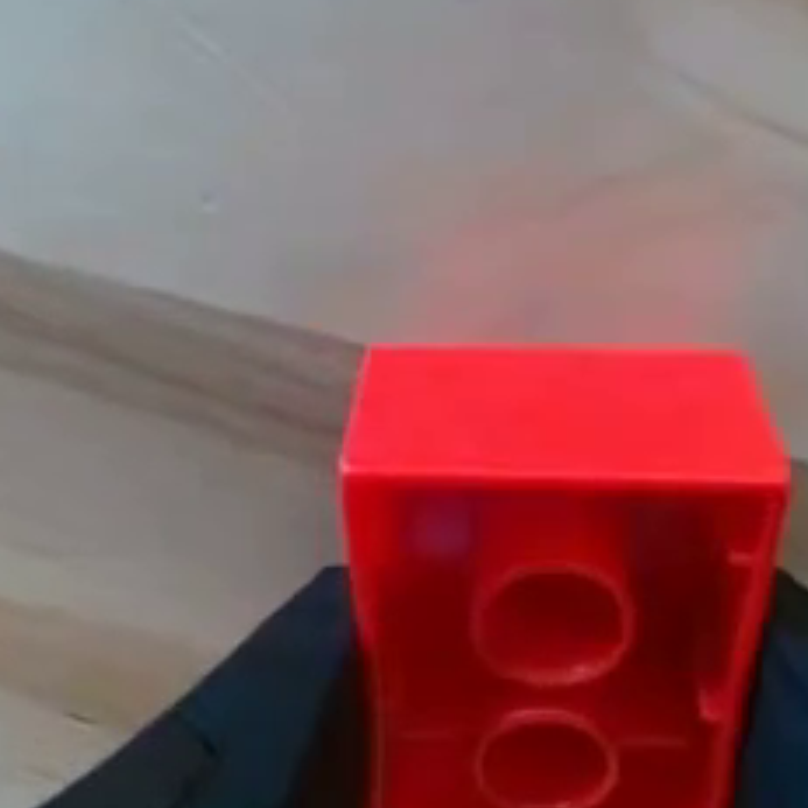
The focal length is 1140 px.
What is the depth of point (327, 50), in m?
0.09
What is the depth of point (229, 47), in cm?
9.1
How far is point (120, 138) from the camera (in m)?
0.10
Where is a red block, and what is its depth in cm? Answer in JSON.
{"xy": [564, 477], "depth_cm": 7.9}
